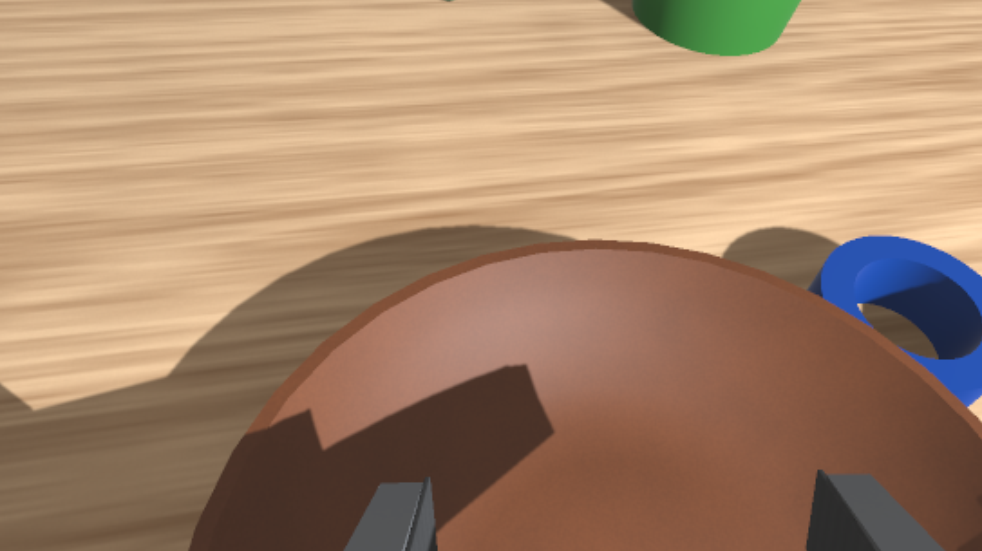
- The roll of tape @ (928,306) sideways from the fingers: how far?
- Right by 9.3 centimetres.
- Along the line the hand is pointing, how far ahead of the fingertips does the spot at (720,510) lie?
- 3.9 centimetres.
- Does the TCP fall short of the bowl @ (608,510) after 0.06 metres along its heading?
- No.
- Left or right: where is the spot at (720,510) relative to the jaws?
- Right.
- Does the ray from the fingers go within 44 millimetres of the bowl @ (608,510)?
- Yes.
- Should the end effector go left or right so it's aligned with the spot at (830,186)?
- Right.
